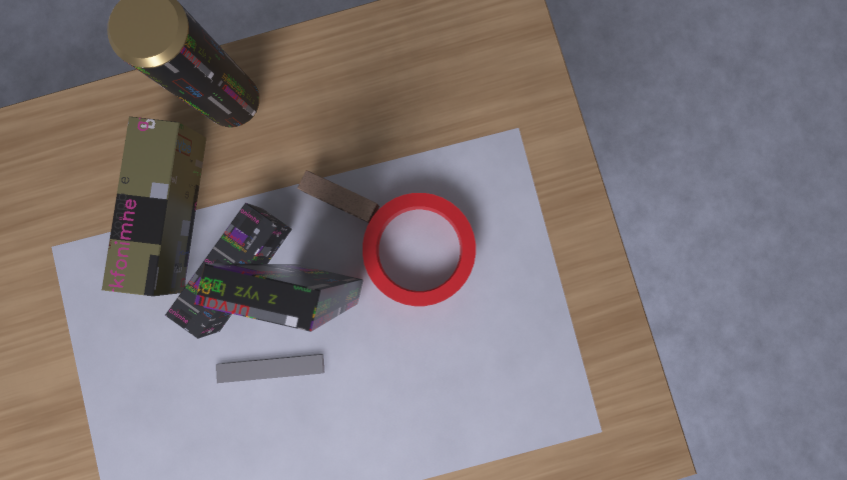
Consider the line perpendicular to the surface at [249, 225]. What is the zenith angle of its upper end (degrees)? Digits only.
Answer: 0
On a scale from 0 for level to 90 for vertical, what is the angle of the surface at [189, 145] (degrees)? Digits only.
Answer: 90
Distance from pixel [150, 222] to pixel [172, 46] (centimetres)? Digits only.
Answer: 15
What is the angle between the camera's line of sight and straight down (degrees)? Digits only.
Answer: 3
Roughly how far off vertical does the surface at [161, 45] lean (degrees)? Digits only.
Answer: 89
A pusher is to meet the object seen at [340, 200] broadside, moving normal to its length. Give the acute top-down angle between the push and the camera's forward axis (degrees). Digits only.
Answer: 25
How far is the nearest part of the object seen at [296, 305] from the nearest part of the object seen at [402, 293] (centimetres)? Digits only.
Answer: 1
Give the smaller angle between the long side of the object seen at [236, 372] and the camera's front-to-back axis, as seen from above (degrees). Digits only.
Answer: 85
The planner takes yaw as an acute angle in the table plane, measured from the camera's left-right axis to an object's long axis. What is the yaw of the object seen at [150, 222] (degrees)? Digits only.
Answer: 83
